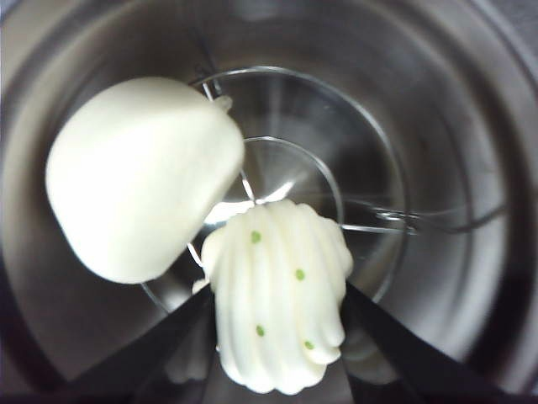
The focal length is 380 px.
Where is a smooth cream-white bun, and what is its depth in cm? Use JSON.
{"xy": [145, 159], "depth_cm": 10.5}
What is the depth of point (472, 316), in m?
0.13
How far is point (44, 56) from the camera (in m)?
0.12
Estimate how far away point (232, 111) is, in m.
0.17
